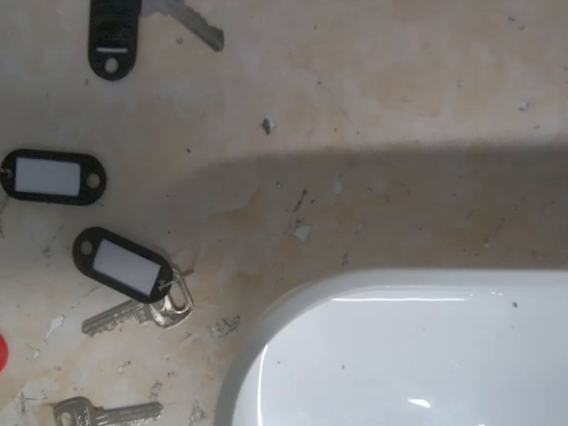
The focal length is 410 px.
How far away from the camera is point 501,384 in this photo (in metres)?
0.190

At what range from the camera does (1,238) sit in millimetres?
168

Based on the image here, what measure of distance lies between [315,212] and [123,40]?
4.34 inches

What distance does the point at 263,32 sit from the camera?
185 mm

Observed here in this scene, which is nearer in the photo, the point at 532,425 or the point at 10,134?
the point at 10,134

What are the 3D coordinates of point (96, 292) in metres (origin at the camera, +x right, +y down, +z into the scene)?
(-0.087, 0.035, 0.173)

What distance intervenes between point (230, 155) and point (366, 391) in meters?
0.115

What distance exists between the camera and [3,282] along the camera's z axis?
0.168 m

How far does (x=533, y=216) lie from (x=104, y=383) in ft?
0.660

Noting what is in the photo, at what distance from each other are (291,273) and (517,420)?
114mm

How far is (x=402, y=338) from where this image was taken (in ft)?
0.611

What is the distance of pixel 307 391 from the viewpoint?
181mm

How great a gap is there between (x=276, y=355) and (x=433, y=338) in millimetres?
68

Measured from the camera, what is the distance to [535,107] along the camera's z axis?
0.197 metres

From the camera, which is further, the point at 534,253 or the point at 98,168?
the point at 534,253

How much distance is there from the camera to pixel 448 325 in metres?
0.188

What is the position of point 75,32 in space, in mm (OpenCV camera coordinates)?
(-94, -75, 175)

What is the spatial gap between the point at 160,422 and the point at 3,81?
6.49 inches

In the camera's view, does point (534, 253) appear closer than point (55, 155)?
No

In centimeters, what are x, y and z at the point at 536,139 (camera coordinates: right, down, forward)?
(10.2, -2.7, 19.6)

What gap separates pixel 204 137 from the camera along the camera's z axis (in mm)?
180
